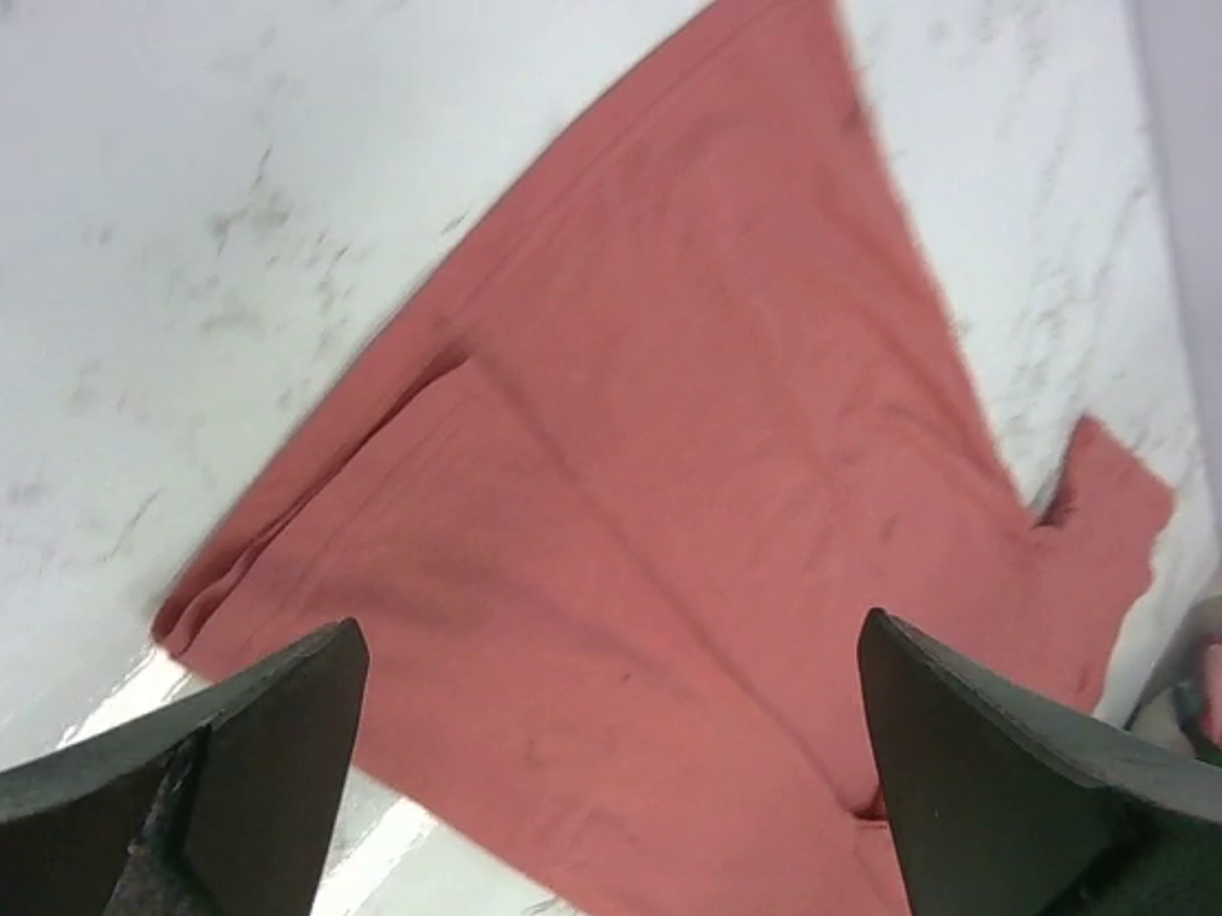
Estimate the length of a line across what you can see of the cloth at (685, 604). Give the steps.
Actual span ≈ 36.0 cm
Opposite edges: (521, 868), (913, 240)
Span in pixels = √((913 - 521)² + (868 - 240)²) = 740 px
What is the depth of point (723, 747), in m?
0.44
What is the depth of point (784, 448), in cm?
42.0
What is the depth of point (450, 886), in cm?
36.0
